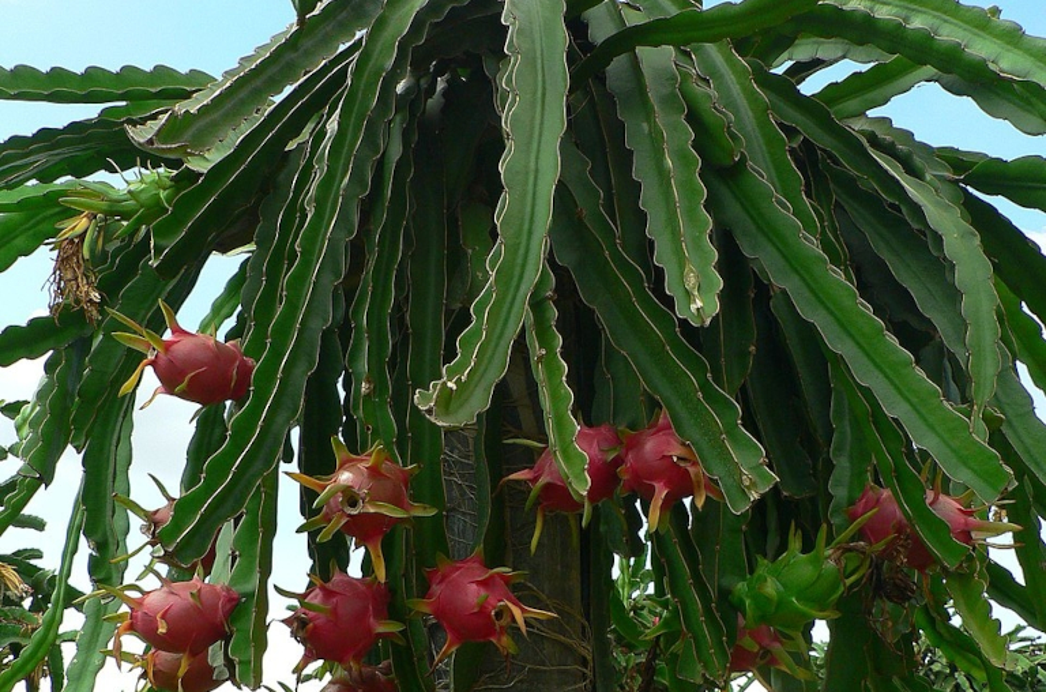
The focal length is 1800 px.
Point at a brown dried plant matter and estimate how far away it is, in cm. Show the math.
Position in the image: (74, 281)
Edge pixels: (66, 239), (89, 322)
Span in the image = sqrt((89 - 66)^2 + (322 - 239)^2) = 86 px
Actual span ≈ 8.5 cm
Depth = focal length * actual span / span in the image = 1800 * 8.5 / 86 = 177.9 cm
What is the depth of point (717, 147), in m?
1.570
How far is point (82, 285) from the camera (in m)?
1.757
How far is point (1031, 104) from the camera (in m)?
1.703
